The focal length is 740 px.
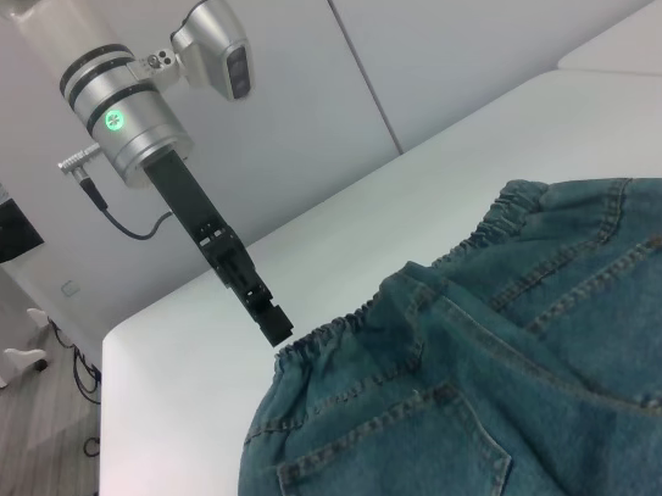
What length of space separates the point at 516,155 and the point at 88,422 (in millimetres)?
2182

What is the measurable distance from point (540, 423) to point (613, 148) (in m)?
0.319

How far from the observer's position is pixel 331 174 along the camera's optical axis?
844 mm

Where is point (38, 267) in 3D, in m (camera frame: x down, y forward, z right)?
(0.044, 1.654, -0.650)

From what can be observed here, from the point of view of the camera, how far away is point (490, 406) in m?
0.388

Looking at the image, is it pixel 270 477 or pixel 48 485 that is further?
pixel 48 485

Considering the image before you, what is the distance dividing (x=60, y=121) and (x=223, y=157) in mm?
166

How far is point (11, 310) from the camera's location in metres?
3.507

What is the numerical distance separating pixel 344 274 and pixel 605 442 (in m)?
0.337

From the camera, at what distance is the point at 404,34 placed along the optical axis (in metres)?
0.815

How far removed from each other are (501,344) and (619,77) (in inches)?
16.58

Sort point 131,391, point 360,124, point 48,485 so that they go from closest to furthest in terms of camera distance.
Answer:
point 131,391 → point 360,124 → point 48,485

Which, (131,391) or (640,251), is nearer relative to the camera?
(640,251)

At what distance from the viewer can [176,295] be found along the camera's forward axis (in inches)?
31.56

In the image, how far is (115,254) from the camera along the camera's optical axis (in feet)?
2.665

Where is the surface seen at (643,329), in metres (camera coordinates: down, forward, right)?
(0.043, 0.388, 0.163)

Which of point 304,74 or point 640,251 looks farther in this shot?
point 304,74

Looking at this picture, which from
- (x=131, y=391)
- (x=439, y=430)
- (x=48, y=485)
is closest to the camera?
(x=439, y=430)

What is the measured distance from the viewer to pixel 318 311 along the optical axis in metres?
0.604

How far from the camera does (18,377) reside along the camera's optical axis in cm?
330.4

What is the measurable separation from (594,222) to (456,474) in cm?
21.6

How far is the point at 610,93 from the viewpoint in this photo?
0.708 metres

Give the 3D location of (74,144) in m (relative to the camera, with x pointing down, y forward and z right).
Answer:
(-0.105, 0.760, -0.261)
